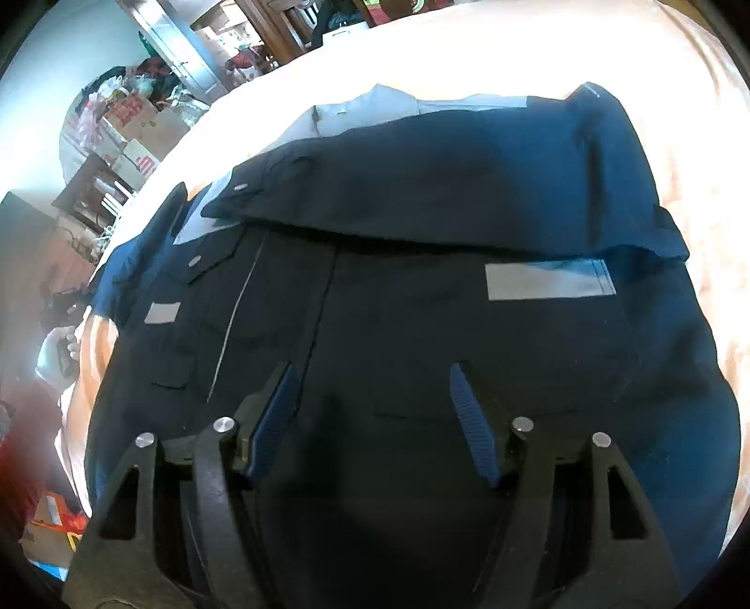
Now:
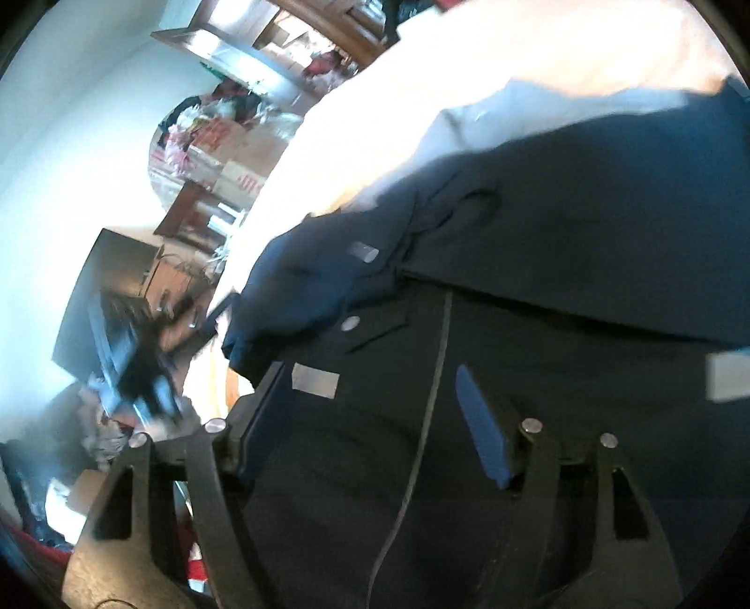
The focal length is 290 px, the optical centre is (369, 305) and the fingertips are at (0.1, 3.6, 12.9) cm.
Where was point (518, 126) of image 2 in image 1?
[369, 118]
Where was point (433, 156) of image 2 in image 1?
[290, 139]
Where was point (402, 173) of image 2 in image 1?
[263, 151]
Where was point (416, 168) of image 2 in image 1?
[272, 148]
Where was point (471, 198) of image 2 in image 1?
[296, 163]
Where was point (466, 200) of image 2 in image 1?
[293, 164]
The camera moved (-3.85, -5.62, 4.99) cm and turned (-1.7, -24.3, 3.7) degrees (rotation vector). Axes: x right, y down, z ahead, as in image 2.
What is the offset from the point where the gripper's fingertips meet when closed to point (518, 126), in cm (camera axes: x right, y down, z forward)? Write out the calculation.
Match in image 1: (369, 118)
Lens distortion: too large to triangulate
Depth by eye ≈ 19.2 cm
Right of the camera ≈ 12.9 cm
Down from the camera ≈ -15.6 cm
Offset = (right, down, depth) - fingertips = (12.9, -15.6, 19.2) - (0.1, 3.6, 12.9) = (12.8, -19.2, 6.3) cm
If I closed now, would that point be between the fingertips? no
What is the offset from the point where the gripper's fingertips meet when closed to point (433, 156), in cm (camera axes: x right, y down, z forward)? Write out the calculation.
Match in image 1: (290, 139)
Lens distortion: too large to triangulate
Depth by eye ≈ 24.4 cm
Right of the camera ≈ 6.0 cm
Down from the camera ≈ -14.1 cm
Offset = (right, down, depth) - fingertips = (6.0, -14.1, 24.4) - (0.1, 3.6, 12.9) = (5.9, -17.7, 11.5) cm
If I closed now, would that point be between the fingertips? no
